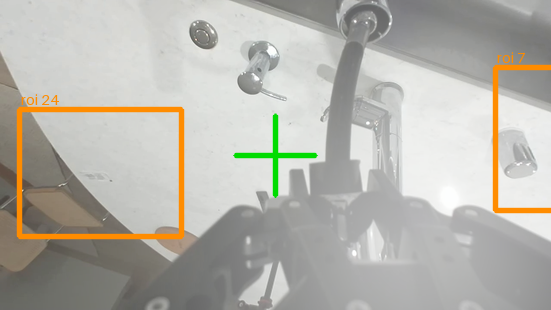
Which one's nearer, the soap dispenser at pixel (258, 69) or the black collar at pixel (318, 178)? the black collar
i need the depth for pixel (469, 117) 0.502 m
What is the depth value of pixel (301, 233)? 0.100 m
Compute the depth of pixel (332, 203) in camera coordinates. 0.150 m
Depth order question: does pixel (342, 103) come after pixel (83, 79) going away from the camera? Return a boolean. false
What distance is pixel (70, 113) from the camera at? 0.739 m
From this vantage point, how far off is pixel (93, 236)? 3.763 m
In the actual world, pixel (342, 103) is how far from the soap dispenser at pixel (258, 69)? 0.306 m
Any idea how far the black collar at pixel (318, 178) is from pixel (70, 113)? 0.774 m
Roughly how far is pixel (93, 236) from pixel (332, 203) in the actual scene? 4.345 m
